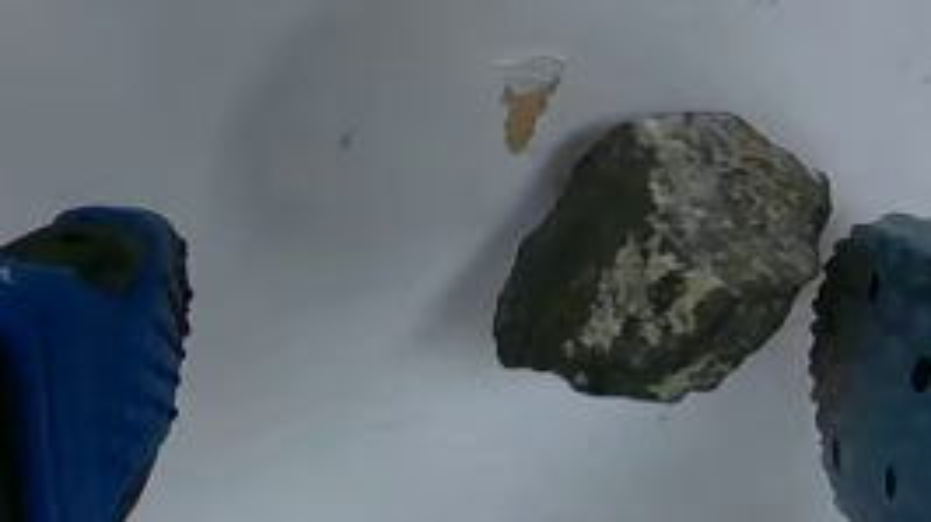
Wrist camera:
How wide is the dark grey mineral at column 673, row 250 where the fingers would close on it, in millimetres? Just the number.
19
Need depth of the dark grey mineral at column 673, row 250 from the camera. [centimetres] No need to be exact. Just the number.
10
